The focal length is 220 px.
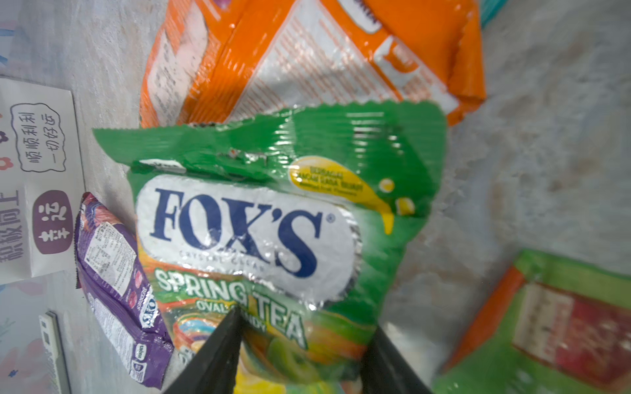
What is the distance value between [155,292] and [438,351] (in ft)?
0.399

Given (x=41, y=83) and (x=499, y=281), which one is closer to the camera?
(x=499, y=281)

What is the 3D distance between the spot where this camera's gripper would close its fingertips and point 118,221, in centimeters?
22.7

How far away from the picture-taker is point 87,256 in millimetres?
227

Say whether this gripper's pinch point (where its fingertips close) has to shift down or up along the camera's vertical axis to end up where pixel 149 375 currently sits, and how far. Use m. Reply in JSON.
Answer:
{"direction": "down", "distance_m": 0.115}

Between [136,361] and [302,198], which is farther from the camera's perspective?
[136,361]

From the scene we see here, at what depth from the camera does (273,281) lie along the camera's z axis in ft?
0.231

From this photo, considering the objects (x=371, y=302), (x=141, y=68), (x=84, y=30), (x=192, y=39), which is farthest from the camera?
(x=84, y=30)

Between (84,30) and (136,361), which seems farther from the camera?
(84,30)

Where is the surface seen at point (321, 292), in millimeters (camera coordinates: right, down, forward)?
(6, 27, 66)

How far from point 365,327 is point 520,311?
57mm

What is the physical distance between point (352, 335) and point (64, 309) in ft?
1.922

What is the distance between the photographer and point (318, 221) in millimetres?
64

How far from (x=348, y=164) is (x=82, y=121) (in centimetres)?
37.3

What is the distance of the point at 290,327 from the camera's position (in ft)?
0.231

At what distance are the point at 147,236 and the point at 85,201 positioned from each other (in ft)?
0.736

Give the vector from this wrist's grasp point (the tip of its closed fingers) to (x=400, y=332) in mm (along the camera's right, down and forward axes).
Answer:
(44, 6, 4)

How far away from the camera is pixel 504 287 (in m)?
0.079

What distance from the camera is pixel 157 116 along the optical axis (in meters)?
0.116

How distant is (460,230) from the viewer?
3.33 inches

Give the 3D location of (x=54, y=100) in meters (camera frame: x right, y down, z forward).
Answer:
(-0.300, -0.110, 0.268)

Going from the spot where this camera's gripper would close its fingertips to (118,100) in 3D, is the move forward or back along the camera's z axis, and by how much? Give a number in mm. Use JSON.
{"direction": "forward", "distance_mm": 132}

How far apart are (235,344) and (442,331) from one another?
0.269ft

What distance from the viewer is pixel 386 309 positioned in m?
0.102

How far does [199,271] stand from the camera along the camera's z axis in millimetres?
80

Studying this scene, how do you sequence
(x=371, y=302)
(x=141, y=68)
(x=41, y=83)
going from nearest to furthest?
1. (x=371, y=302)
2. (x=141, y=68)
3. (x=41, y=83)

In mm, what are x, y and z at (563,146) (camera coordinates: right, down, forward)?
(82, -15, 69)
